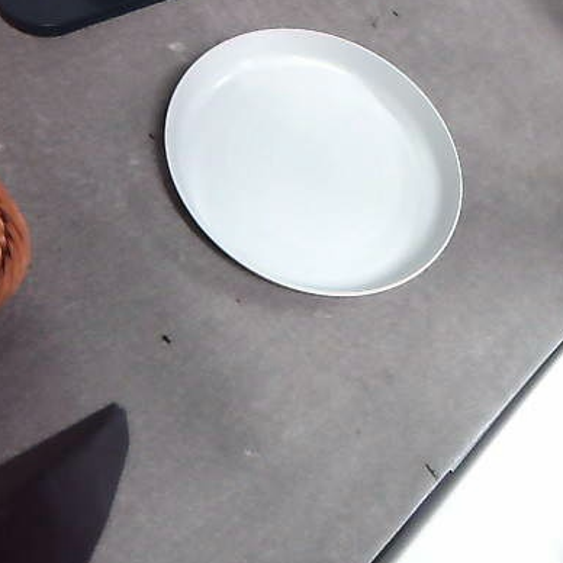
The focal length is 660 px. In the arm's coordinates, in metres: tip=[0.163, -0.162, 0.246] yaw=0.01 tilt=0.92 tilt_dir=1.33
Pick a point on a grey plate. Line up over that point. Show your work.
Grey plate: at (312, 157)
Going straight down, the gripper lands at: (230, 553)
Offset right in the image ≈ 0.026 m
Offset up in the image ≈ 0.229 m
Image right, in the arm's axes = (cos(yaw), sin(yaw)) = (cos(0.01), sin(0.01)) = (1.000, 0.010)
Image up, in the arm's axes = (-sin(yaw), cos(yaw)) = (-0.010, 1.000)
Move = offset right × image right + offset up × image up = 0.026 × (1.000, 0.010) + 0.229 × (-0.010, 1.000) = (0.024, 0.229) m
Target = tip + move = (0.163, -0.162) + (0.024, 0.229) = (0.187, 0.067) m
Length of the move = √(0.024² + 0.229²) = 0.230 m
Lined up to begin with (within 0.02 m)? 0.230 ≥ 0.02, so no
